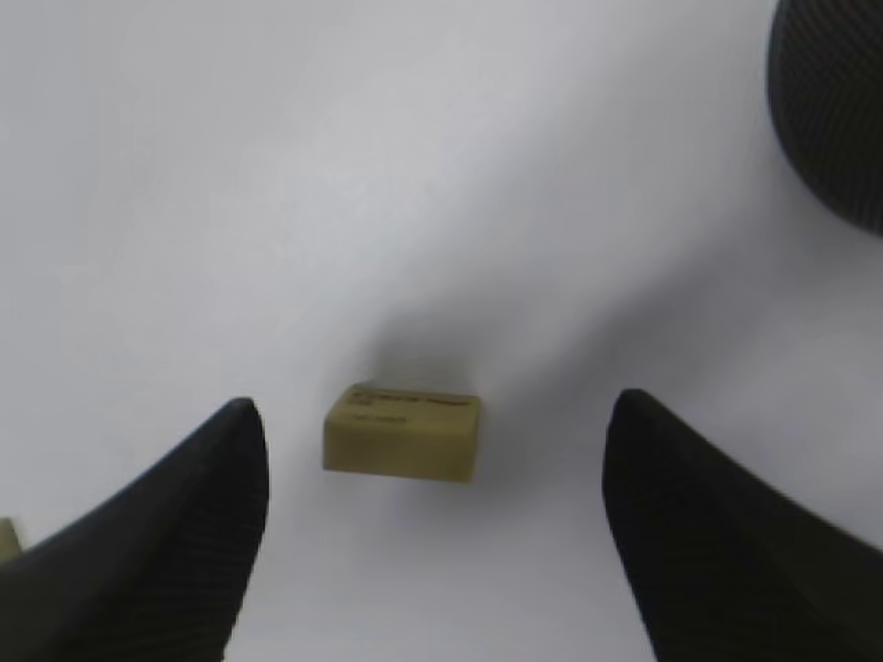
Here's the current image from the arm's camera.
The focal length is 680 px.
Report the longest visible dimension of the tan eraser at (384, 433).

approximately 3.2 centimeters

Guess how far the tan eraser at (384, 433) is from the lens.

approximately 14.2 centimeters

